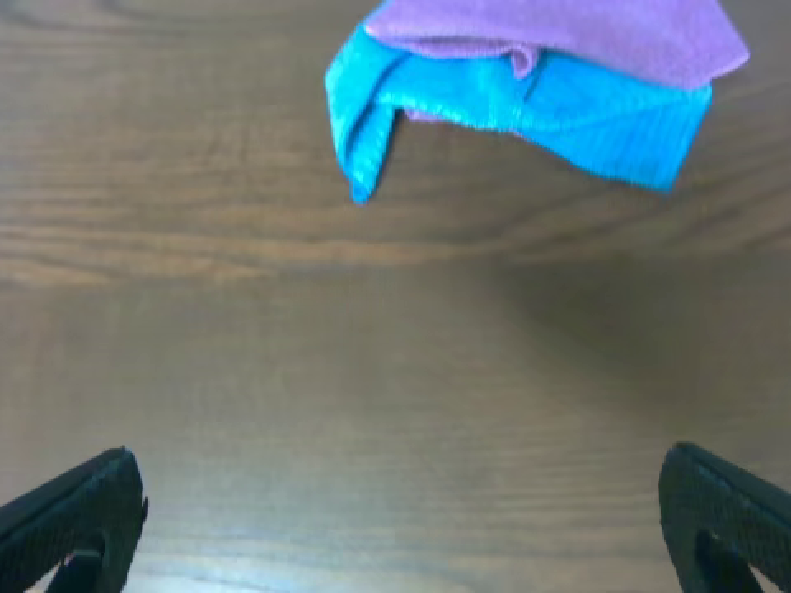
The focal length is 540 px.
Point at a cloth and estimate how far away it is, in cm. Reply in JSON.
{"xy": [668, 42], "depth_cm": 30.1}
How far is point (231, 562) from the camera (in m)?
0.282
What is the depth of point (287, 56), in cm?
38.8
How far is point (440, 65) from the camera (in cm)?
33.2
